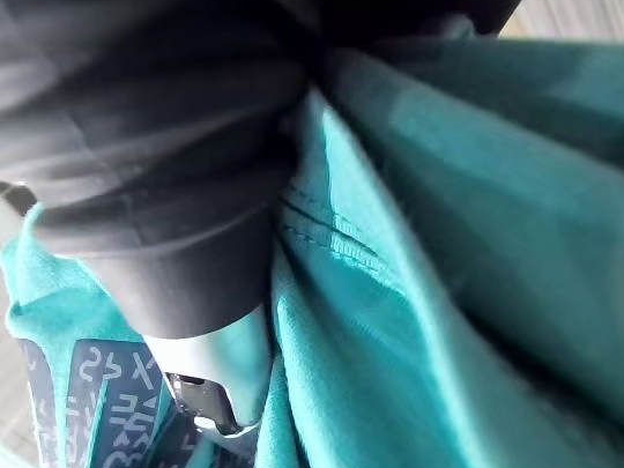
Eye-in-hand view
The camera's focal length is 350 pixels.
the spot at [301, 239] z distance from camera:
6.4 cm
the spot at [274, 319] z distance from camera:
6.5 cm
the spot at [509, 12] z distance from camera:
8.0 cm
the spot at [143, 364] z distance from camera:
8.2 cm
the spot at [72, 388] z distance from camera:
7.6 cm
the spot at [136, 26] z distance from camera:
3.8 cm
